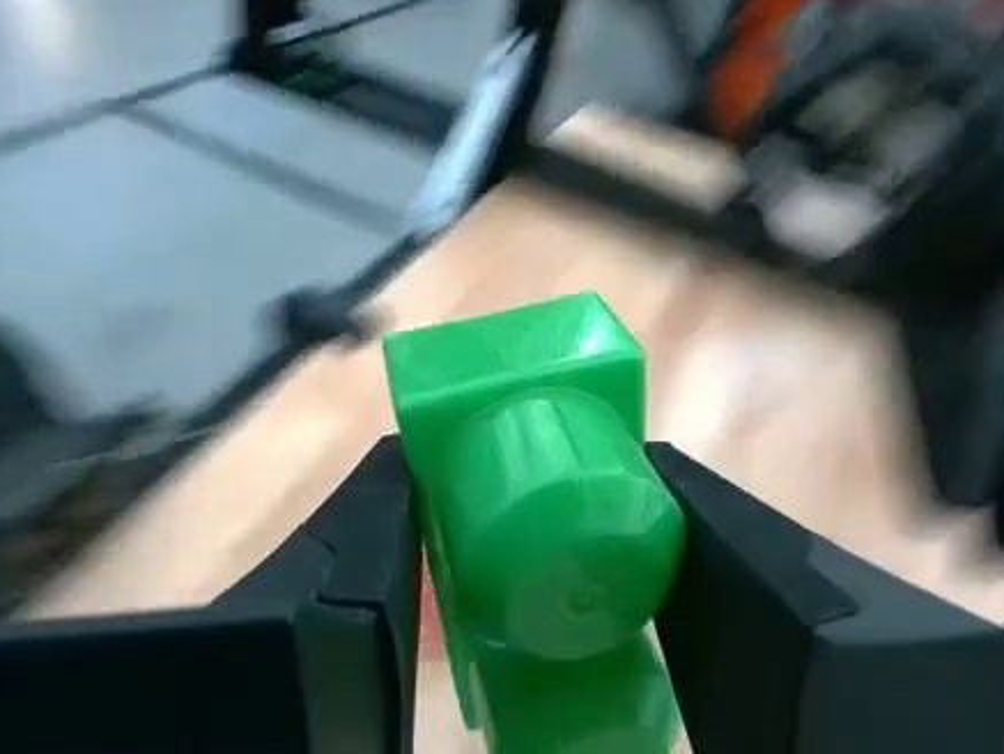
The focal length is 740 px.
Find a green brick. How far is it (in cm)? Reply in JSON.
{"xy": [538, 504], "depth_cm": 7.5}
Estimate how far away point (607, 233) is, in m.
0.57
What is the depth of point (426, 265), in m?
0.49
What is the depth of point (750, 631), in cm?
7.0
